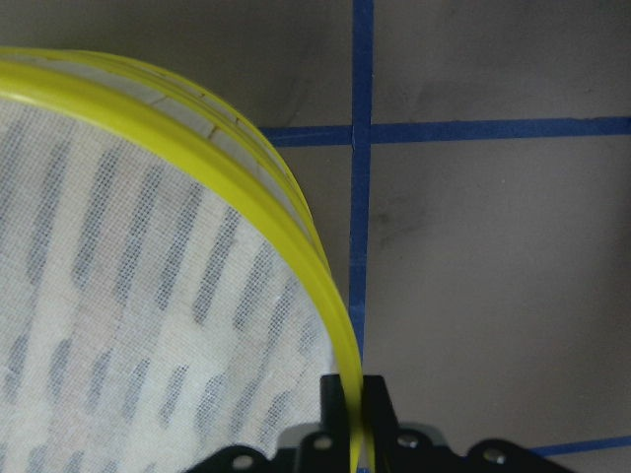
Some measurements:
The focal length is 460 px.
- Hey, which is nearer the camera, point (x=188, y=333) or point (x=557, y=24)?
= point (x=188, y=333)
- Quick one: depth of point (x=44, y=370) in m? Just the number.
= 0.192
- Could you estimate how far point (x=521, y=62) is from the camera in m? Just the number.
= 0.233
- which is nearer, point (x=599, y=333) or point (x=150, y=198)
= point (x=150, y=198)
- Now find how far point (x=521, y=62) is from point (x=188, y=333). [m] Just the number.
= 0.207
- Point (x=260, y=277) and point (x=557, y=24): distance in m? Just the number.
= 0.196
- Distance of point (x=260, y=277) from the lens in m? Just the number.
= 0.167
